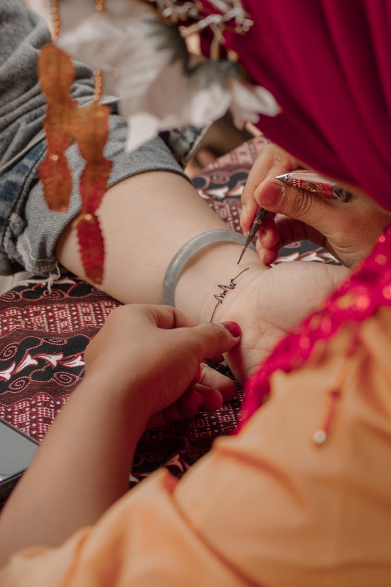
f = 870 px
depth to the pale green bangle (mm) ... 582
